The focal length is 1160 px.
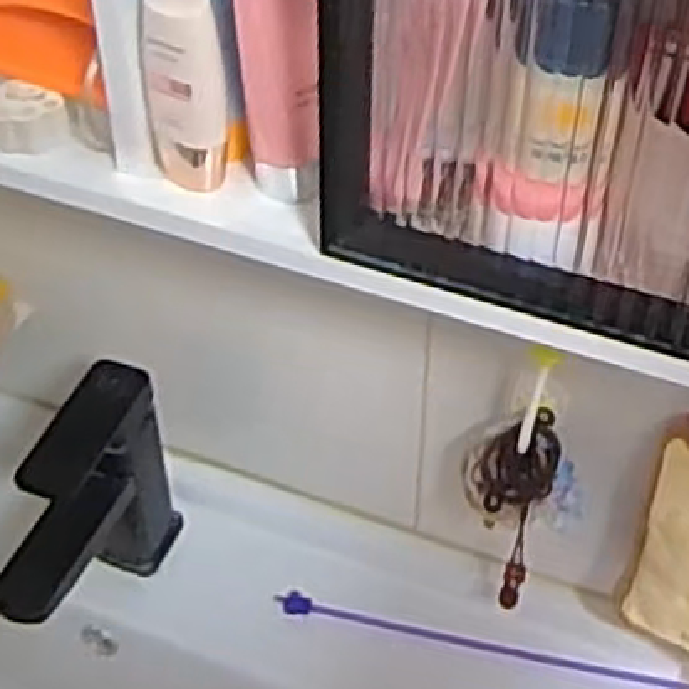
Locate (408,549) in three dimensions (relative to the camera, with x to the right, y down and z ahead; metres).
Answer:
(0.047, 0.143, 0.852)

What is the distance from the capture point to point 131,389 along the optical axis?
30.16 inches

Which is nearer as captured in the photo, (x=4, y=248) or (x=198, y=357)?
(x=4, y=248)

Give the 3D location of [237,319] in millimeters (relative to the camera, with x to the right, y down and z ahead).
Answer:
(-92, -24, 1025)

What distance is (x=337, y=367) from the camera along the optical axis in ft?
3.532

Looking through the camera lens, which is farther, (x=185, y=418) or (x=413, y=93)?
(x=185, y=418)

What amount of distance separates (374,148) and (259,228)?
103 millimetres

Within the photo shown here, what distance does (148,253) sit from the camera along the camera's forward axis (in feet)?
3.141

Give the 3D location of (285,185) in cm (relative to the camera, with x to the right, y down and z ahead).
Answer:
(-2.9, -7.9, 57.2)

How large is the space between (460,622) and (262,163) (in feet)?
1.355

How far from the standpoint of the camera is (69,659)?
867 mm

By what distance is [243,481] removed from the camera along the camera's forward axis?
0.882 meters

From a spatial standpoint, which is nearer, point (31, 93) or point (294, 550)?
point (31, 93)

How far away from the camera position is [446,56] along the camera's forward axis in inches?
17.95

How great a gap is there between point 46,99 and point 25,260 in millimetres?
321

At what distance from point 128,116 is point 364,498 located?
61.8 centimetres

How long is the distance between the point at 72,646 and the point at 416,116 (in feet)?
1.764

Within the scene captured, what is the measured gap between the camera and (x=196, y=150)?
22.50 inches

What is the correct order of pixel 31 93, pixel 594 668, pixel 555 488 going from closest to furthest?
pixel 31 93 < pixel 555 488 < pixel 594 668

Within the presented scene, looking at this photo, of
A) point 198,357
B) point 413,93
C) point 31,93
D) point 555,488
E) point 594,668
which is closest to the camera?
point 413,93

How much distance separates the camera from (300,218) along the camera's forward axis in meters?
0.580

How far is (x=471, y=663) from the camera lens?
83.5 centimetres

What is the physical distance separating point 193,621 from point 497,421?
0.286 metres
